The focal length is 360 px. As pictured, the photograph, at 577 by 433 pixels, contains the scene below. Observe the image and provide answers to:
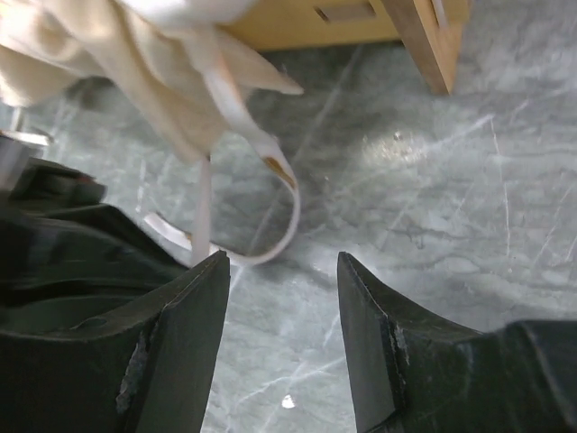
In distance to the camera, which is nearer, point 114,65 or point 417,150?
point 114,65

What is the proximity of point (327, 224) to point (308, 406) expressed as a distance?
0.117 meters

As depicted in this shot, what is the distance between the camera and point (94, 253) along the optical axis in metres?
0.135

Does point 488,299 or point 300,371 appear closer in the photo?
point 488,299

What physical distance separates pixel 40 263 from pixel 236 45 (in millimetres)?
114

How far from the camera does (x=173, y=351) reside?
3.25 inches

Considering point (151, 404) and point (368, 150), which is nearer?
point (151, 404)

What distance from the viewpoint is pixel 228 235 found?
25.6cm

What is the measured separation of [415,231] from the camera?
0.627 ft

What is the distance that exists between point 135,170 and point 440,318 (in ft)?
0.958

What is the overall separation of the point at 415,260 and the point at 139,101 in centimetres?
15.9

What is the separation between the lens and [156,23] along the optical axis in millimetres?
120

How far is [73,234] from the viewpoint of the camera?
12.3 centimetres

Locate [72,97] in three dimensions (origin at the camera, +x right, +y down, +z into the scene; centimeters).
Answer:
(-22.7, -11.9, 35.6)

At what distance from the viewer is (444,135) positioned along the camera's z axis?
7.22 inches

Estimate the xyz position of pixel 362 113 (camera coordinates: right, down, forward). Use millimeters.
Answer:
(39, -59, 205)

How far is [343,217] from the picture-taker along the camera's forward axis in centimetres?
21.2

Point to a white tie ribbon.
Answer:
[281, 221]
